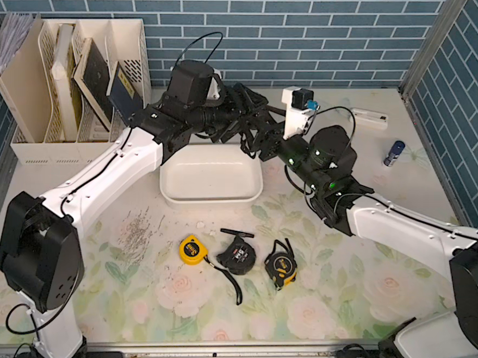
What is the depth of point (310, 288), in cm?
86.0
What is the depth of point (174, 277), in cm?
87.0
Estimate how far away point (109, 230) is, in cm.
94.3
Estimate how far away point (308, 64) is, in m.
1.209
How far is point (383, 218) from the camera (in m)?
0.582
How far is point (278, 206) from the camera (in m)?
0.985
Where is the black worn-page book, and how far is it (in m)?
(91, 77), 1.004 m
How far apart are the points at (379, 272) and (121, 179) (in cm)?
67.0
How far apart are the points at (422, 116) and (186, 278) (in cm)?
86.3
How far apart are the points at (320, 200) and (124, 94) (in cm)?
61.1
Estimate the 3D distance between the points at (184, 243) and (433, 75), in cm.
86.1
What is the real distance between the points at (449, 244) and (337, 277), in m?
0.424
